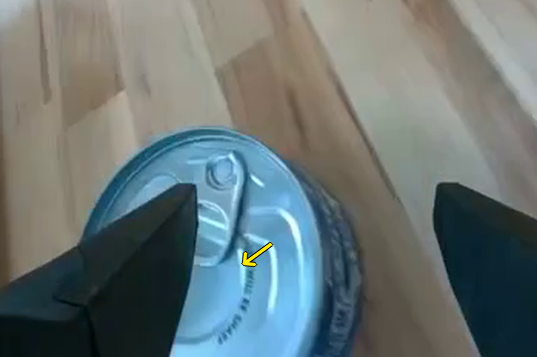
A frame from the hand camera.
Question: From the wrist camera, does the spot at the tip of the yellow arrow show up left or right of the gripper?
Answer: left

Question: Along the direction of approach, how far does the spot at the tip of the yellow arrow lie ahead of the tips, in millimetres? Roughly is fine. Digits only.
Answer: 9

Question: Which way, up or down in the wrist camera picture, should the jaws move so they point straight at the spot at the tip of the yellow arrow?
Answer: down

